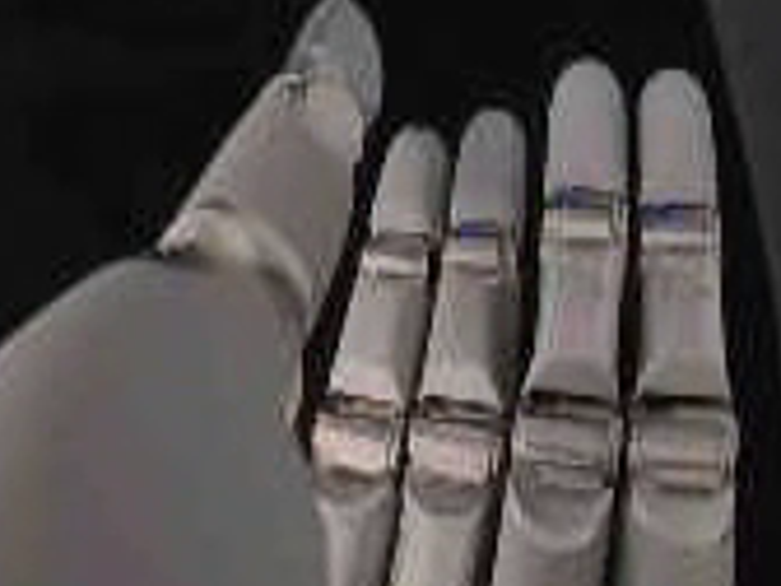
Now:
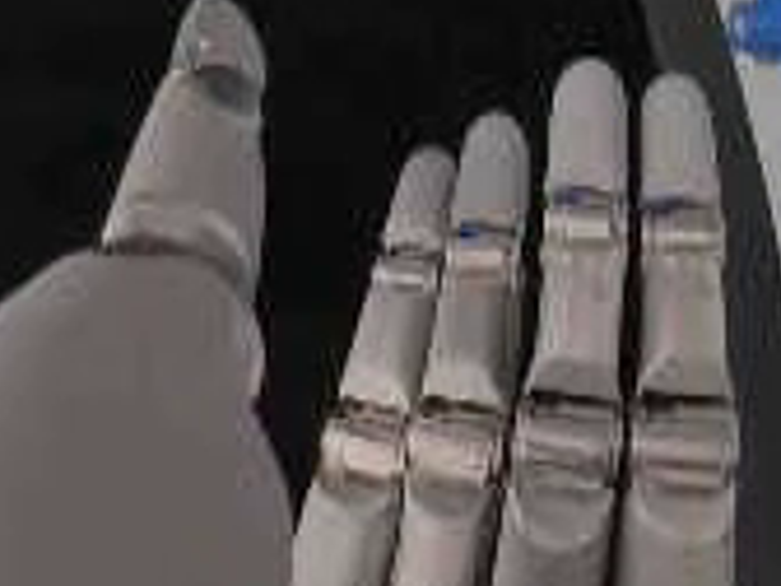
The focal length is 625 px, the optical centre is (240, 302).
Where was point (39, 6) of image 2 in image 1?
out of view
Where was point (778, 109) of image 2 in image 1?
out of view
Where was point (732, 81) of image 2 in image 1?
out of view
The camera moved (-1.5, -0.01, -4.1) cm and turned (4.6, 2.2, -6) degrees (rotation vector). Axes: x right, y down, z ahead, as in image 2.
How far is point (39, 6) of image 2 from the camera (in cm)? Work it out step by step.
In image 1: out of view, so can't triangulate
Estimated depth ≈ 87.0 cm
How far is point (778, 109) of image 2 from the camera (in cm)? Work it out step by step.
In image 1: out of view, so can't triangulate
Estimated depth ≈ 18.6 cm
